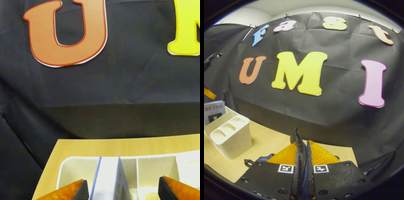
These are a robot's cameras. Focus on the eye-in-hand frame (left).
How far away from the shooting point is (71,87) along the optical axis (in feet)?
1.58

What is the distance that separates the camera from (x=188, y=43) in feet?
1.14

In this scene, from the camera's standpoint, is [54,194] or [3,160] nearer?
[54,194]

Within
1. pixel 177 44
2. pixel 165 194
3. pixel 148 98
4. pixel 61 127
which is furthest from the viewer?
pixel 61 127

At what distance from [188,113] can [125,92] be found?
0.24m

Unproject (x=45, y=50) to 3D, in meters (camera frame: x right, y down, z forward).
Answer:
(-0.181, -0.185, 0.431)

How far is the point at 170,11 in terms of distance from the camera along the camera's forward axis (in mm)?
319

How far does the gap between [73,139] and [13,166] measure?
0.38 m

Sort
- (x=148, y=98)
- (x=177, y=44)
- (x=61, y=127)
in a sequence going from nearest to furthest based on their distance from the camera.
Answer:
(x=177, y=44)
(x=148, y=98)
(x=61, y=127)

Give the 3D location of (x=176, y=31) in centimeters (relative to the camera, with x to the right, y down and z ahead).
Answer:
(20.8, -23.6, 34.2)

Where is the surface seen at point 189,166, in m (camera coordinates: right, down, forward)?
(0.166, 0.140, 0.213)

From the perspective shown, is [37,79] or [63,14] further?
[37,79]

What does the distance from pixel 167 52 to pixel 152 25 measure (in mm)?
103

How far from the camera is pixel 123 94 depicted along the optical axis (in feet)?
1.53

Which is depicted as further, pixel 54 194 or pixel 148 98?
pixel 148 98

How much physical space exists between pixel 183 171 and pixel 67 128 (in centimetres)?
45.9

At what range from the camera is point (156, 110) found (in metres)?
0.46

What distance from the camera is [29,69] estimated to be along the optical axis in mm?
463

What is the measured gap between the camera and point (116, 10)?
1.171ft

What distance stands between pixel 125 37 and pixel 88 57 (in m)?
0.13

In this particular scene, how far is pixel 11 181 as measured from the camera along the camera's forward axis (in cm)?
54.7

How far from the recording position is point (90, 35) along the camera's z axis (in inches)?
15.81

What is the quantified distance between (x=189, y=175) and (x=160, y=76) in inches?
12.86
